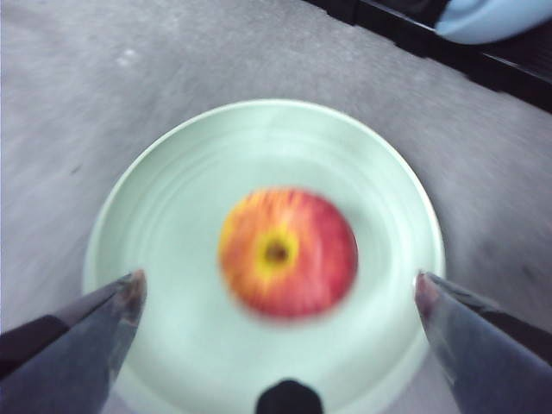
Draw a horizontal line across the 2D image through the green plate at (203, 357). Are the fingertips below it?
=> No.
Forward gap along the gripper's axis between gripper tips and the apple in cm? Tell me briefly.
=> Approx. 3.5 centimeters.
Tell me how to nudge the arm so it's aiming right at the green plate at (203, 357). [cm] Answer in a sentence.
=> Shift it 4.5 centimeters left and 9.0 centimeters down.
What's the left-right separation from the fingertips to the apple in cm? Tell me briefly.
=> Roughly 0.3 centimeters right for the apple.
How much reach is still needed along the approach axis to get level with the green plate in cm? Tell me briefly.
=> About 6.2 centimeters, forward only.
